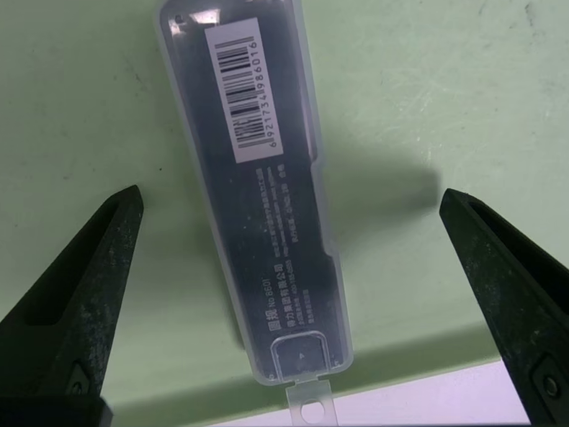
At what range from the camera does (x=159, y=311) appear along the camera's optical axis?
141 mm

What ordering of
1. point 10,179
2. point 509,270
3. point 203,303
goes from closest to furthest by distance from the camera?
1. point 509,270
2. point 10,179
3. point 203,303

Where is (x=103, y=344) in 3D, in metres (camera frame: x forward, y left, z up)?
(0.087, 0.041, -0.029)

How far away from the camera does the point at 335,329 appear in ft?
0.438

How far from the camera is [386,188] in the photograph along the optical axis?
0.132 metres

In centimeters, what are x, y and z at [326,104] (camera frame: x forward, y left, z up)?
(12.0, -1.2, 3.2)

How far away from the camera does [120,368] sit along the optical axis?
0.490ft

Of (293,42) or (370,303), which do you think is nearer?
(293,42)

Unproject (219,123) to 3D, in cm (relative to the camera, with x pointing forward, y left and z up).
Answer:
(10.4, 1.7, 2.3)

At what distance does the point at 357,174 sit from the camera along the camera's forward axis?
0.129 m

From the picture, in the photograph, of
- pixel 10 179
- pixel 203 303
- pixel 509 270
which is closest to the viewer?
pixel 509 270

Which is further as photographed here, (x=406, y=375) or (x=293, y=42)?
(x=406, y=375)

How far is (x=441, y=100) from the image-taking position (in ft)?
0.405

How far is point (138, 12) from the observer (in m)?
0.105

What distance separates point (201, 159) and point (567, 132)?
0.116 meters

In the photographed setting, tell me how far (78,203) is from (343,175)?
0.085 meters

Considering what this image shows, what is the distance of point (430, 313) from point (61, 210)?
135 mm

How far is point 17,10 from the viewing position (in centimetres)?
10.2

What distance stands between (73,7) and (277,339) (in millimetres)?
115

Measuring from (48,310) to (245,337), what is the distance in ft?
0.230

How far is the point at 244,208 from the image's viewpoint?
0.372ft

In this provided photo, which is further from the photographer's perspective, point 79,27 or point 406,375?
point 406,375
